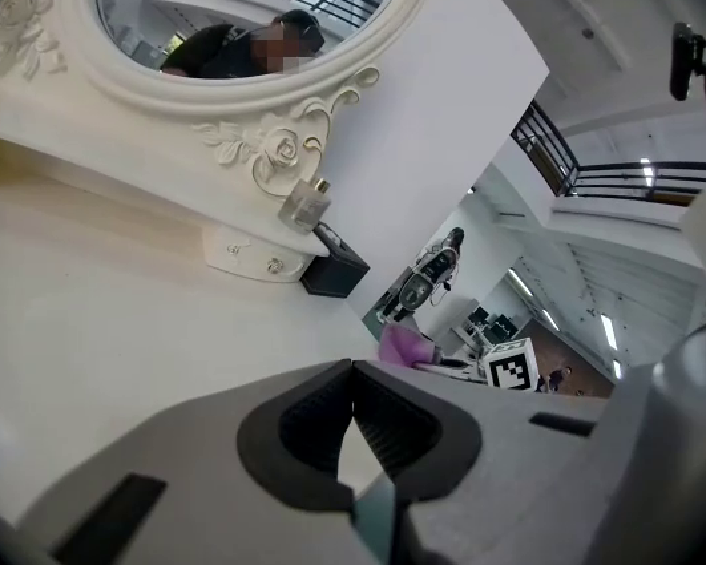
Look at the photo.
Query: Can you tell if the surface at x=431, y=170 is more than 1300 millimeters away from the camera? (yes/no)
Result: No
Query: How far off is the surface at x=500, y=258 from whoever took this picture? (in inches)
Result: Looks like 141.0 inches.
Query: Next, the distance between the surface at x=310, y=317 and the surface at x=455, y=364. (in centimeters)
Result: 27.5 centimeters
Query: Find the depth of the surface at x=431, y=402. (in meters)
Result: It's 0.068 meters away.
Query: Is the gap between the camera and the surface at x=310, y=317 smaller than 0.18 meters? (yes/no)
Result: No
